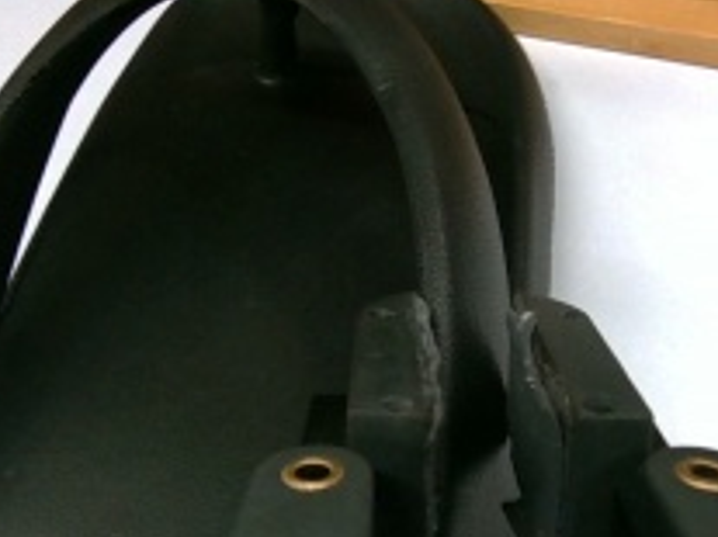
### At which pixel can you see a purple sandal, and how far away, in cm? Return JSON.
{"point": null, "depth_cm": null}

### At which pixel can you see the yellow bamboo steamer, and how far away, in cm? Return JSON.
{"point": null, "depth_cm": null}

